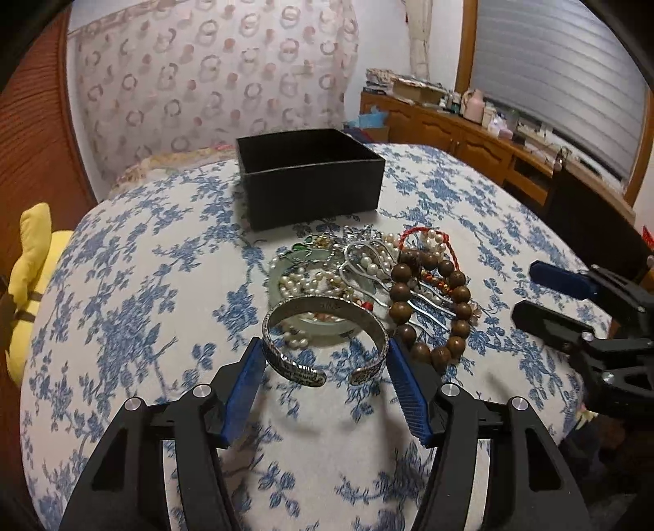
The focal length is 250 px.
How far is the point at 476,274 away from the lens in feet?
0.642

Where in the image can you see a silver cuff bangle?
(285,310)

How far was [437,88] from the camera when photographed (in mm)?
1281

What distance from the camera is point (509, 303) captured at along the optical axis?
0.173 meters

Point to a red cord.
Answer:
(413,231)

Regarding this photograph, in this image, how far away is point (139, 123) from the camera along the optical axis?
125.4cm

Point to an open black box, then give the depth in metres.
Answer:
(310, 179), 0.199 metres

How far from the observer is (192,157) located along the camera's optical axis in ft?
3.578

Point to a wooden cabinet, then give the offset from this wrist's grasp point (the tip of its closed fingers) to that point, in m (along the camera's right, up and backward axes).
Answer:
[447, 126], offset (0.753, 0.979, -1.087)

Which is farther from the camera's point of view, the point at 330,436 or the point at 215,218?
the point at 215,218

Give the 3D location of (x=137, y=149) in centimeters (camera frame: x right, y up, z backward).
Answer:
(-151.6, 103.4, -138.8)

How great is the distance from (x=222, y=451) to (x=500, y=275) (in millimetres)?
254

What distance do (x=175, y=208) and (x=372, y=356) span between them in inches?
10.48

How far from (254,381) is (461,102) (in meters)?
2.021

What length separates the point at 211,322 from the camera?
6.04 inches

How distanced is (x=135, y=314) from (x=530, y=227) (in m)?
0.467

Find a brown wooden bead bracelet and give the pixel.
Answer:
(433, 310)

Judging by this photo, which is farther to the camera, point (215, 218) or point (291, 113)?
point (291, 113)

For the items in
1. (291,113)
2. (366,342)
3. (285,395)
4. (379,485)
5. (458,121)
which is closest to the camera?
(379,485)

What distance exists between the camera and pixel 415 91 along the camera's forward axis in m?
1.326

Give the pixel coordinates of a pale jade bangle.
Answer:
(327, 326)

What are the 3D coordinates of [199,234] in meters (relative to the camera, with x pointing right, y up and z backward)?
(-0.121, 0.042, -0.216)

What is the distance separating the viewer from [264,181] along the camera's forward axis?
185 millimetres
